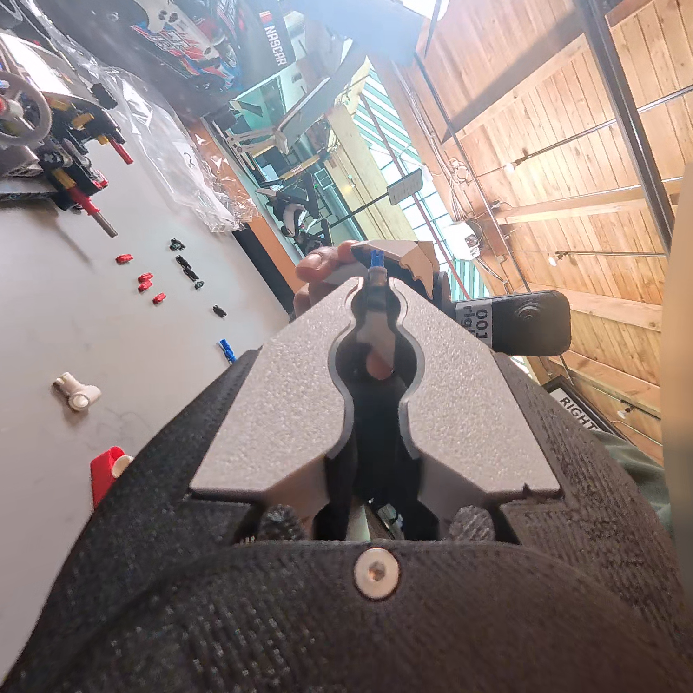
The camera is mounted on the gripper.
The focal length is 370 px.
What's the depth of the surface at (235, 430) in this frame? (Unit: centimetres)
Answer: 7.8 cm
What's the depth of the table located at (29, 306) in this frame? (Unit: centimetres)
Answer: 16.8 cm
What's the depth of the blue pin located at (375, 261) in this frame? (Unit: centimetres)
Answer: 14.1 cm
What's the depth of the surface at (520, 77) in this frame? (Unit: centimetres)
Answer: 326.6 cm
